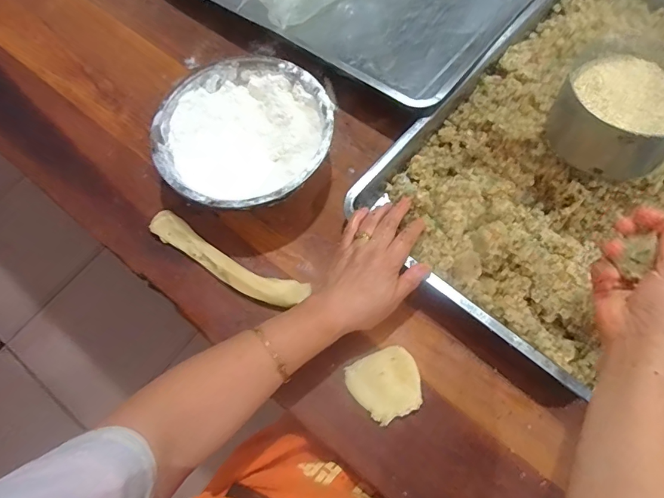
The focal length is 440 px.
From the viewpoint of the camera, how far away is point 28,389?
1224 mm

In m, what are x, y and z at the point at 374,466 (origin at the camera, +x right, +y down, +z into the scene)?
(0.045, 0.232, 0.464)

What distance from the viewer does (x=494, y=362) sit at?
1.624 ft

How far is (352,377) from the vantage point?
495 mm

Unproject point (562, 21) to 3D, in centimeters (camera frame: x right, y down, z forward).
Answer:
(34.5, -34.0, 64.5)

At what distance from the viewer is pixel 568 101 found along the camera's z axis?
1.575ft

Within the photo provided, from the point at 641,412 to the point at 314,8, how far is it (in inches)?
27.51

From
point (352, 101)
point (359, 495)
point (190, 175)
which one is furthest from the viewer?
point (352, 101)

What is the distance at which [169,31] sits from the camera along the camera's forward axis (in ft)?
2.547

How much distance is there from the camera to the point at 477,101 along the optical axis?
0.603m

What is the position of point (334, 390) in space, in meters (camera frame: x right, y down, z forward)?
(0.004, 0.161, 0.494)

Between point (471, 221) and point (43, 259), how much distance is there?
1.261m

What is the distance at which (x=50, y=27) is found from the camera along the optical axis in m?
0.795

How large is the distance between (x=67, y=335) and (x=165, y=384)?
1.060m

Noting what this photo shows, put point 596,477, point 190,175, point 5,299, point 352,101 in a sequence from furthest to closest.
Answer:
point 5,299
point 352,101
point 190,175
point 596,477

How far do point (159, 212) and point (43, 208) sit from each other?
947 mm

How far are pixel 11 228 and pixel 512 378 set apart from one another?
55.77 inches

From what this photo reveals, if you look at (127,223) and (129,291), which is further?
(129,291)

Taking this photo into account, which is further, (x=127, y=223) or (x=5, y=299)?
(x=5, y=299)

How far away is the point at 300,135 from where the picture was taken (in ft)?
1.931

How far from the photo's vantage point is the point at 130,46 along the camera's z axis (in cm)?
76.6

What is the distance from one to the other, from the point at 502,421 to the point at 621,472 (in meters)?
0.151
